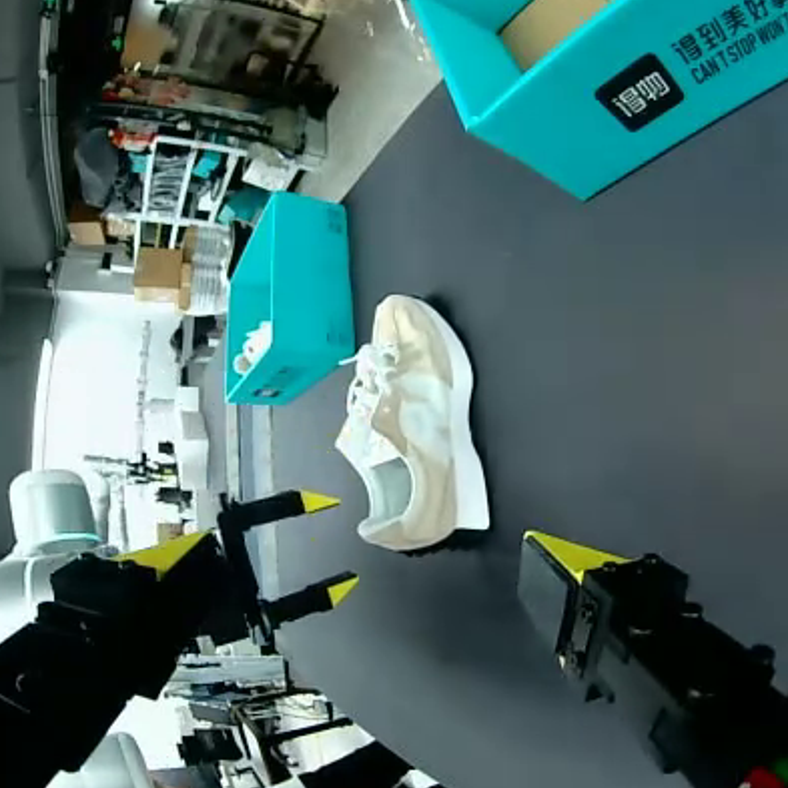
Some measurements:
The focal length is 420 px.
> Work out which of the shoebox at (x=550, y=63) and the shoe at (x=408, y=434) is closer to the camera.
shoebox
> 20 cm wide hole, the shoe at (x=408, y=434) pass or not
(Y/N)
Y.
